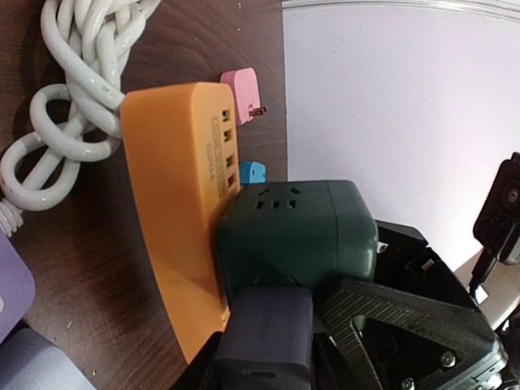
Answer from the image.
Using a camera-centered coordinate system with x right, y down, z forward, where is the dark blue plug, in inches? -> (0.0, 1.5, 2.9)
